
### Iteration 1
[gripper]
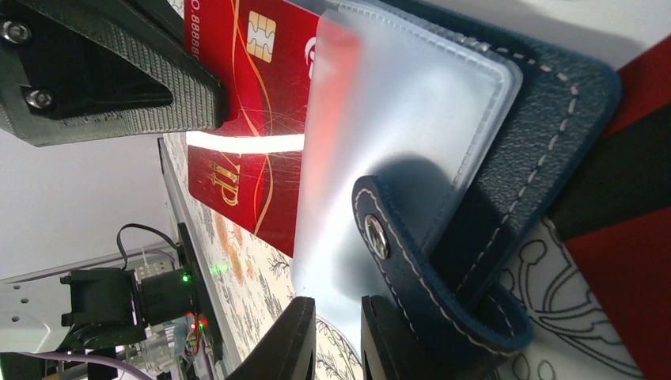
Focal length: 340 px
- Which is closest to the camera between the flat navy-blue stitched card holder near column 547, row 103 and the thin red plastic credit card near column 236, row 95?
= flat navy-blue stitched card holder

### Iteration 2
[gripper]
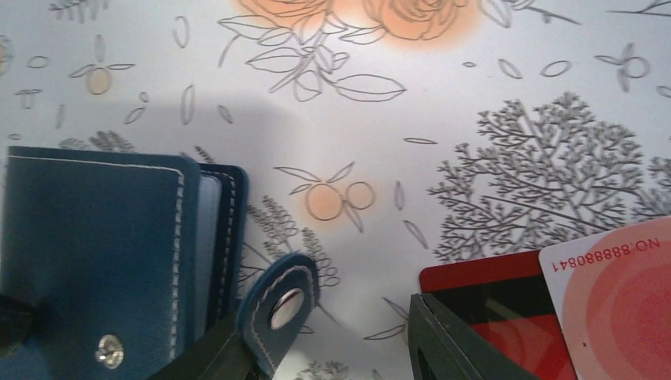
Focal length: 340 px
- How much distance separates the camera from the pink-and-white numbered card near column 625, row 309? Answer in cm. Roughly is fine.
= 9
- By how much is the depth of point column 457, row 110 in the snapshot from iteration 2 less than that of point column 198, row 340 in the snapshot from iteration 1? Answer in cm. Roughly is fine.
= 38
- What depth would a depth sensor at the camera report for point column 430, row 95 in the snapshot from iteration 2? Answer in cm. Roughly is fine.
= 10
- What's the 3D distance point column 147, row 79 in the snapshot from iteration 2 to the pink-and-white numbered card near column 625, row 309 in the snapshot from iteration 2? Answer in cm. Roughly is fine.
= 16
